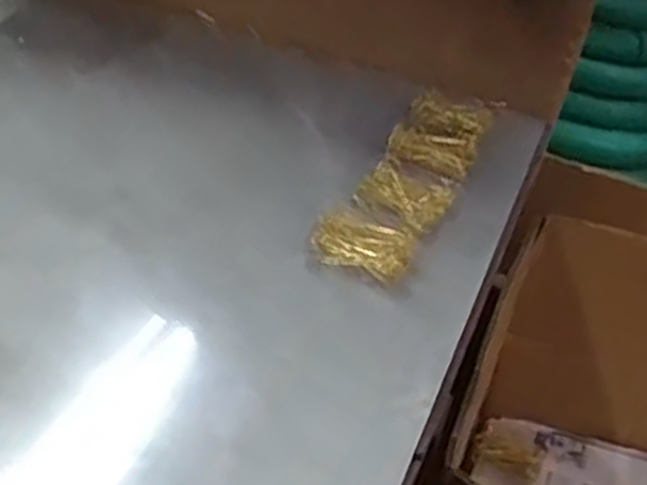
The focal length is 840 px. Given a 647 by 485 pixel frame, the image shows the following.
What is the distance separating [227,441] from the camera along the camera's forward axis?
460 mm

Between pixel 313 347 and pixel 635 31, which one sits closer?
pixel 313 347

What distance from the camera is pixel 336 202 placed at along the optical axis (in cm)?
61.1

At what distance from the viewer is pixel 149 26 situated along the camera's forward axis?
855mm

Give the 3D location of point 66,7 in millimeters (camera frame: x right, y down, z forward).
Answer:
(-269, -246, 891)

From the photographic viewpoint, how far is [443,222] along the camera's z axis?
62.1 cm

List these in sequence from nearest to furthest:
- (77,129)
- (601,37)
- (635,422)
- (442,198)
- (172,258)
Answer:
(172,258) < (442,198) < (77,129) < (635,422) < (601,37)

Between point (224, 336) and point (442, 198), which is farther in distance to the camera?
point (442, 198)

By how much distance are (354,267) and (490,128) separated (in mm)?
216

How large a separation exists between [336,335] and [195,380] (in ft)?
0.31

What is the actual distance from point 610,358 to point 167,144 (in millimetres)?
485

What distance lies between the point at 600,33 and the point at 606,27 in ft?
0.10

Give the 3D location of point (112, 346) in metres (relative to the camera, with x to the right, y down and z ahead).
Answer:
(-0.125, 0.062, 0.504)

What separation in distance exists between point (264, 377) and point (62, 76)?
41.5 cm

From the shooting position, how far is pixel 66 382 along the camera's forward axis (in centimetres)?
48.4

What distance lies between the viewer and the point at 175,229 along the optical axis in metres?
0.59

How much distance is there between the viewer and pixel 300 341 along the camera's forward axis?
1.690 feet

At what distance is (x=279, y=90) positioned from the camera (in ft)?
2.56

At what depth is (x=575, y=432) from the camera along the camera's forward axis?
3.053 ft

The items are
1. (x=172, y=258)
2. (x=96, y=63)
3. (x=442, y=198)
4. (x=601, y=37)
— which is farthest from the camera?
(x=601, y=37)

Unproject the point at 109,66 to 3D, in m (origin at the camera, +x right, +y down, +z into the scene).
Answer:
(-0.198, -0.163, 0.785)

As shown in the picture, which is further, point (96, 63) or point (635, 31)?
point (635, 31)

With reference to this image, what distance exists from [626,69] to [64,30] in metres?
1.22
